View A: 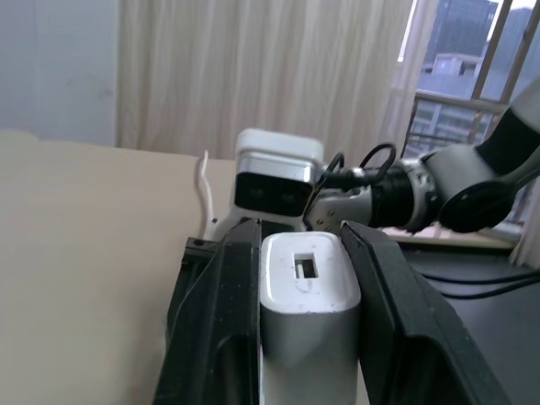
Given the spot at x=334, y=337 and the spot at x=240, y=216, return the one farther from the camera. the spot at x=240, y=216
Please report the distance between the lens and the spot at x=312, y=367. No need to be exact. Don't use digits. eight centimetres
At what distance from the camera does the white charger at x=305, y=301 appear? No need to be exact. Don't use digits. seven centimetres
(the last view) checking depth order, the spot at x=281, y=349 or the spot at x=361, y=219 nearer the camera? the spot at x=281, y=349
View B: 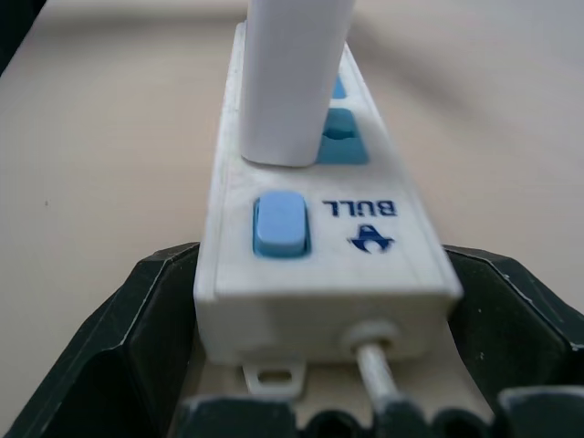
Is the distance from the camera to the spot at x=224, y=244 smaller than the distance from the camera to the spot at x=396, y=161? yes
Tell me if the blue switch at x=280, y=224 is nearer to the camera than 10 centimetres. yes
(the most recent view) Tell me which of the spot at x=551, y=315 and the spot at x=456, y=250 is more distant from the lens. the spot at x=456, y=250
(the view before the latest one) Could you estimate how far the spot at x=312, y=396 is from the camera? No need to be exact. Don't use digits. eight centimetres
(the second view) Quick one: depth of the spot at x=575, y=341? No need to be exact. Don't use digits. six centimetres
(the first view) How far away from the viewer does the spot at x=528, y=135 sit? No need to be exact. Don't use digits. twenty-eight centimetres
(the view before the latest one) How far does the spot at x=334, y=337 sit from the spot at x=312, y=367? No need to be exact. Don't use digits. one centimetre
